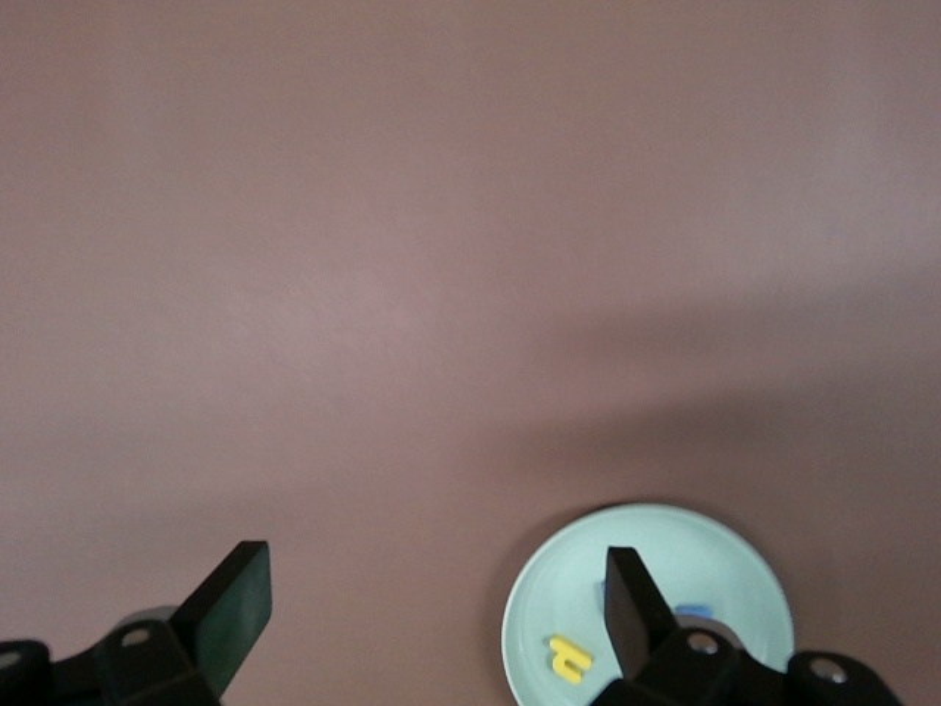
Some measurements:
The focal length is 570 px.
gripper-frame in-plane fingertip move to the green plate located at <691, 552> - right: 6.5 inches / down: 3.8 inches
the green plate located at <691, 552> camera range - 16.1 inches
